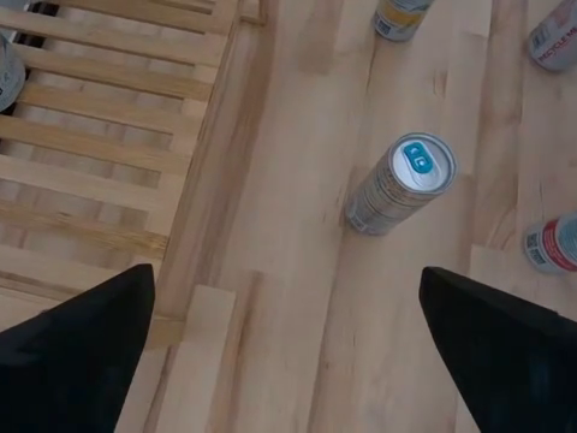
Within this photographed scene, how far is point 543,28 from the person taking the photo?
1.540 feet

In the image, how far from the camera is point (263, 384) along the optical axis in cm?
36.9

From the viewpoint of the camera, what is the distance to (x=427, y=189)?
29.3 cm

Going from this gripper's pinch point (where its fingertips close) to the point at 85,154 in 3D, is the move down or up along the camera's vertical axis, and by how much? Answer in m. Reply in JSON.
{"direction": "up", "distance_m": 0.059}

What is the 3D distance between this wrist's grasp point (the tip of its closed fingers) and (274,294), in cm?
28.9

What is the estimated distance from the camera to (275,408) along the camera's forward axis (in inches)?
14.33

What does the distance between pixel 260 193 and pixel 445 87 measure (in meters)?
0.259

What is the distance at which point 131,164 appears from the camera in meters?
0.239

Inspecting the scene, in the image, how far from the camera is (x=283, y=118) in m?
0.445

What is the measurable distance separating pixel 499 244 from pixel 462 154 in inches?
4.24

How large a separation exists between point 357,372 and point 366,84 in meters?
0.320

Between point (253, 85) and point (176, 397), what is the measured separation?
34.2cm

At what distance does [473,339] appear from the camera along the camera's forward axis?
3.59 inches

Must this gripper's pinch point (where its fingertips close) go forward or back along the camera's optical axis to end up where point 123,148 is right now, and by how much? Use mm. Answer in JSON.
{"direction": "forward", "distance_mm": 131}

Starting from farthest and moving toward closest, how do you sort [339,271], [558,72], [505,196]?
[558,72] → [505,196] → [339,271]

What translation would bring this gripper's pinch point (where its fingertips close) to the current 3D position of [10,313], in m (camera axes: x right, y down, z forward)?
(-0.161, 0.035, 0.099)

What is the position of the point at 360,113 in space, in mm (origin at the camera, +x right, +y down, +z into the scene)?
(82, -119, 457)

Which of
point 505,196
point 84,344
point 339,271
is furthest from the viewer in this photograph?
point 505,196

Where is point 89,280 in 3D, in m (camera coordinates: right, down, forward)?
(-0.116, 0.037, 0.218)

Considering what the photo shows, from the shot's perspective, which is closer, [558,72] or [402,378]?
[402,378]

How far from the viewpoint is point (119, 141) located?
242 millimetres

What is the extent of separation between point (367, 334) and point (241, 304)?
0.129 metres

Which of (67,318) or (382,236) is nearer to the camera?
(67,318)

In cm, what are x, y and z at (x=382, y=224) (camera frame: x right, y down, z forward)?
(8.6, 0.7, 36.6)

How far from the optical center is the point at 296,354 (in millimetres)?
379

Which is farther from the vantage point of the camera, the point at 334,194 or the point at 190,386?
the point at 334,194

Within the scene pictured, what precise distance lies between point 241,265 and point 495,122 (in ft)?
1.116
